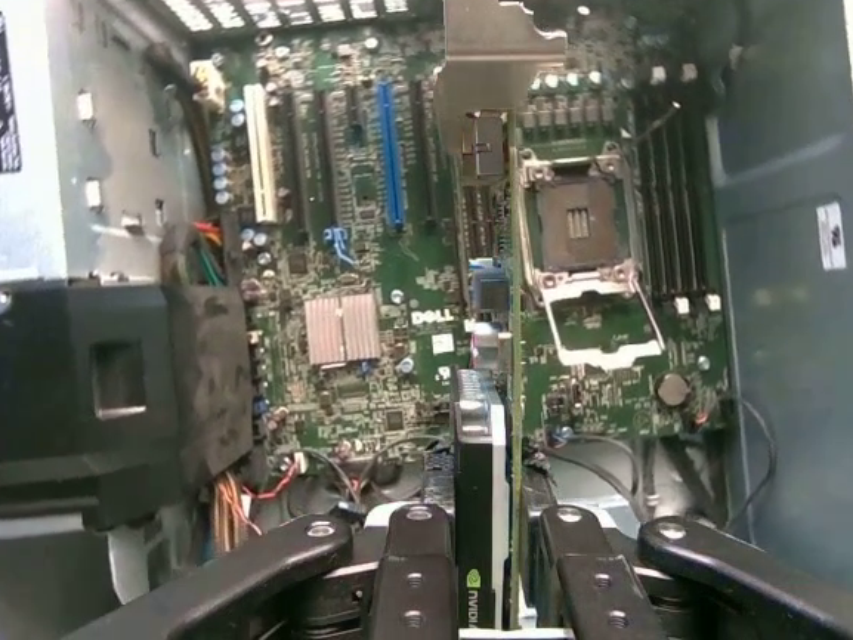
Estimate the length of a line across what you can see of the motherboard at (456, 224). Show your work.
Actual size ~ 30.7 cm
Edge pixels: (235, 246), (708, 201)
Size in pixels = sqrt((708 - 235)**2 + (246 - 201)**2) = 475 px
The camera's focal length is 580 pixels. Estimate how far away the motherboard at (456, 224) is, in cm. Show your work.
Depth = focal length * actual size / size in pixels = 580 * 30.7 / 475 = 37.5 cm
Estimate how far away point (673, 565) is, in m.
0.093
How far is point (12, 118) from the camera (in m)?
0.228
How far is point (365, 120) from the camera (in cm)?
37.6
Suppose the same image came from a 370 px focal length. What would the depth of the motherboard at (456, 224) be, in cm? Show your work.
Depth = focal length * actual size / size in pixels = 370 * 30.7 / 475 = 23.9 cm
